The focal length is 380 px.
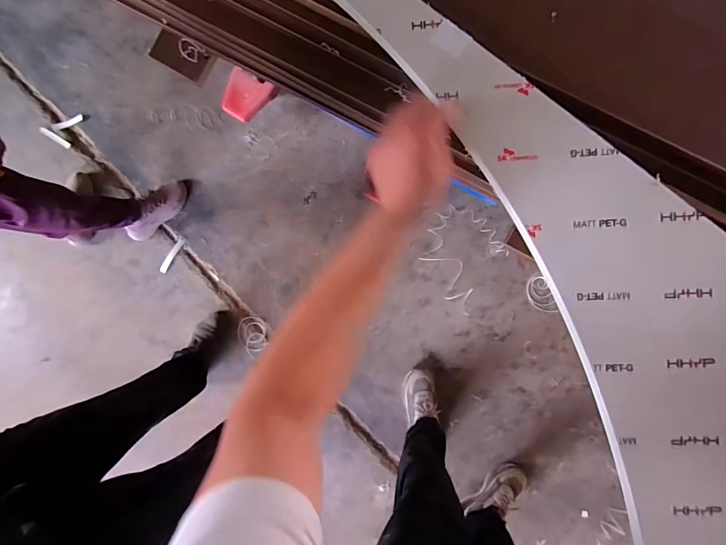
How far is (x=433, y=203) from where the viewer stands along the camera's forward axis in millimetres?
1425

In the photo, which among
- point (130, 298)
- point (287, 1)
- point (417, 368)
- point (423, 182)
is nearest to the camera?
point (423, 182)

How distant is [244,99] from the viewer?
1244 mm

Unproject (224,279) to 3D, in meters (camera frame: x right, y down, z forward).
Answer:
(-0.507, 0.025, 1.381)

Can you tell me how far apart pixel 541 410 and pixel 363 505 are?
2.301 ft

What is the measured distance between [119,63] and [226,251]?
33.54 inches

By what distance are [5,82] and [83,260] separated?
714 mm

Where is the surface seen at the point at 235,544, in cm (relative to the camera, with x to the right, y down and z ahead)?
(-7.5, 16.0, 22.3)

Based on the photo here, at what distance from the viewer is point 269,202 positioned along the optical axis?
1.39m

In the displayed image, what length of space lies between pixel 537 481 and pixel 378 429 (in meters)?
0.54

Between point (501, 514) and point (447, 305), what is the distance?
2.168 feet

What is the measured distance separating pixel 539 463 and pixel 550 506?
0.14m

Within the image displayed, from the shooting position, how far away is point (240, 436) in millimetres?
308

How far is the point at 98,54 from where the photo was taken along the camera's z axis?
1.42 meters

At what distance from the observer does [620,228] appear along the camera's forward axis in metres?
0.42

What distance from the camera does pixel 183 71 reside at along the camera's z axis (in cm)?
68.4

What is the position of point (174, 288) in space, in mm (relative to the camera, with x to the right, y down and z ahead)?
(-702, 58, 1410)

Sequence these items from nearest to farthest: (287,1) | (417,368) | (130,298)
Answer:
1. (287,1)
2. (417,368)
3. (130,298)

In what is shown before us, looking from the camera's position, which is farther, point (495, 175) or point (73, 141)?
point (73, 141)

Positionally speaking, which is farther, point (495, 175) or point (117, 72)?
point (117, 72)

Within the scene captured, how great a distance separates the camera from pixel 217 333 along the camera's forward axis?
1.35 metres

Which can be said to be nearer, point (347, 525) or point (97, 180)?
point (347, 525)

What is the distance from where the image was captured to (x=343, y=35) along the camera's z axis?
492 mm
